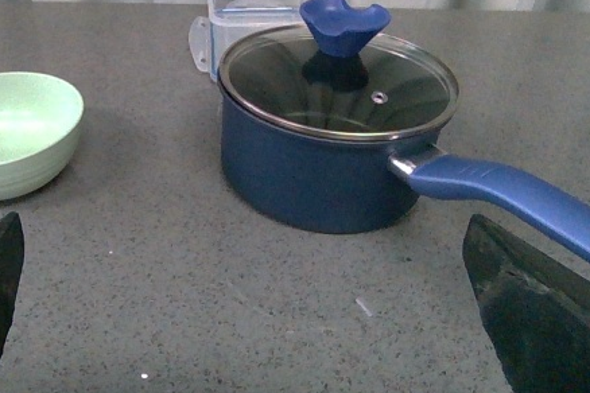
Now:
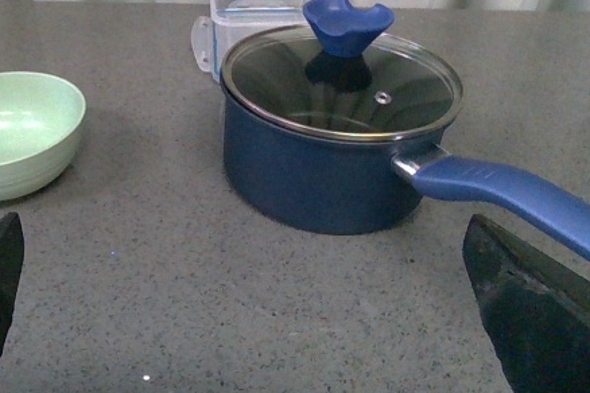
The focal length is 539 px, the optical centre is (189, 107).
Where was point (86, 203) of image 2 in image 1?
[85, 203]
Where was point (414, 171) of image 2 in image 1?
[410, 170]
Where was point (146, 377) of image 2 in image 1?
[144, 375]
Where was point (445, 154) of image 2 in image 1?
[441, 153]
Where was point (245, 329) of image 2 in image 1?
[243, 327]
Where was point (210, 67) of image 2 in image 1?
[208, 68]
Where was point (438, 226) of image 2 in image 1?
[434, 225]
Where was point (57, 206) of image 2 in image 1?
[55, 206]
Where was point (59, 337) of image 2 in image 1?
[58, 336]
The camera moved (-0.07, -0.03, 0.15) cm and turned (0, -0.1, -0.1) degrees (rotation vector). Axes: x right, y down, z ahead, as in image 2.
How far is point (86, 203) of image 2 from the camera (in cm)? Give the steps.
In image 1: (85, 203)
Lens distortion: small
Corrected for the turn = (85, 203) rotated by (0, 0.1, 0.1) degrees = (86, 203)
Disparity in x = 86 - 86 = 0 px, too small to triangulate
Depth by eye ~ 38.9 cm
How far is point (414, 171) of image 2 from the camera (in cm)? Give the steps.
In image 1: (410, 170)
Lens distortion: small
Corrected for the turn = (410, 170) rotated by (0, 0.1, 0.1) degrees = (411, 170)
Disparity in x = 411 - 414 = -3 px, too small to triangulate
Depth by eye ~ 30.6 cm
